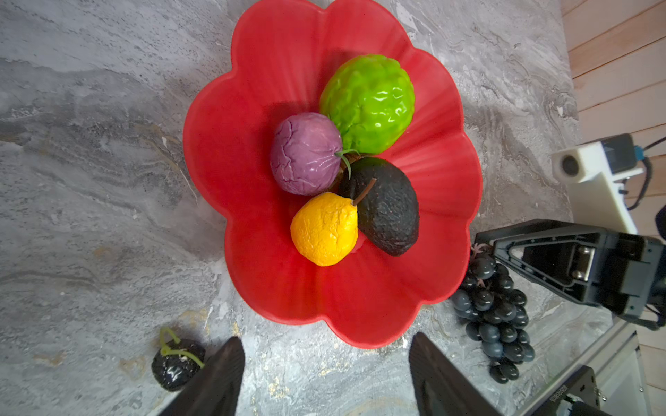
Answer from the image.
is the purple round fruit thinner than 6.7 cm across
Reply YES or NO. YES
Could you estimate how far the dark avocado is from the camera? 18.1 cm
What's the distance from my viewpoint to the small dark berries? 14.9 cm
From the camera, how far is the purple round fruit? 15.8 cm
